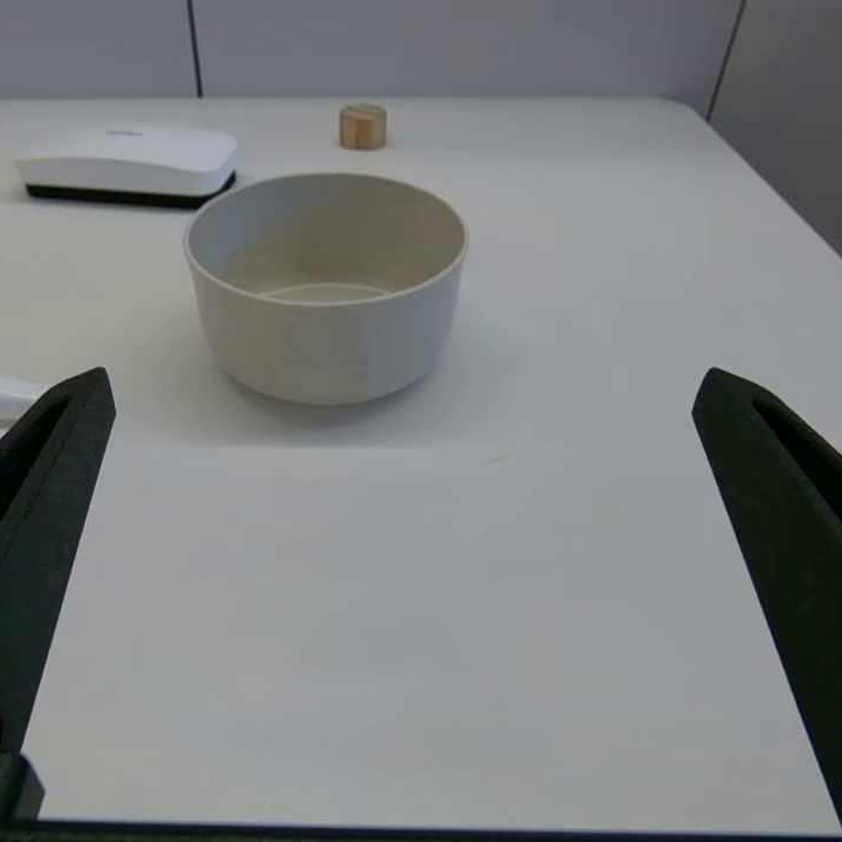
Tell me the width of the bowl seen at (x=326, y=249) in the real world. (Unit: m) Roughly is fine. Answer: 0.09 m
